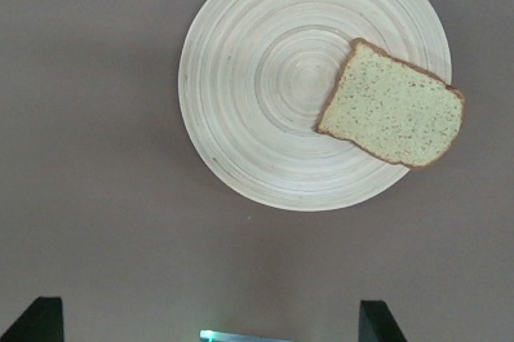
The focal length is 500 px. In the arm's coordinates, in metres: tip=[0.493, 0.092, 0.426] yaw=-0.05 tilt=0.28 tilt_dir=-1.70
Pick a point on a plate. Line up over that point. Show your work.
Plate: pixel (269, 40)
Going straight down, the gripper lands at: (243, 40)
Offset right in the picture ~ 0.028 m
Offset up in the picture ~ -0.002 m
Picture right, in the arm's axes = (cos(yaw), sin(yaw)) = (cos(-0.05), sin(-0.05)) = (0.999, -0.050)
Picture up, in the arm's axes = (-sin(yaw), cos(yaw)) = (0.050, 0.999)
Move = offset right * picture right + offset up * picture up = 0.028 * (0.999, -0.050) + (-0.002) * (0.050, 0.999) = (0.028, -0.003) m
New position = tip + move = (0.493, 0.092) + (0.028, -0.003) = (0.521, 0.089) m
Length of the move = sqrt(0.028**2 + (-0.003)**2) = 0.028 m
Already lined up (within 0.02 m)? 0.028 >= 0.02, so no
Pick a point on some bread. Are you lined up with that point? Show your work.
Bread: pixel (389, 107)
Going straight down, the gripper lands at: (243, 40)
Offset right in the picture ~ 0.159 m
Offset up in the picture ~ -0.070 m
Picture right, in the arm's axes = (cos(yaw), sin(yaw)) = (cos(-0.05), sin(-0.05)) = (0.999, -0.050)
Picture up, in the arm's axes = (-sin(yaw), cos(yaw)) = (0.050, 0.999)
Move = offset right * picture right + offset up * picture up = 0.159 * (0.999, -0.050) + (-0.070) * (0.050, 0.999) = (0.155, -0.078) m
New position = tip + move = (0.493, 0.092) + (0.155, -0.078) = (0.648, 0.014) m
Length of the move = sqrt(0.155**2 + (-0.078)**2) = 0.174 m
Lined up (within 0.02 m)? 0.174 >= 0.02, so no
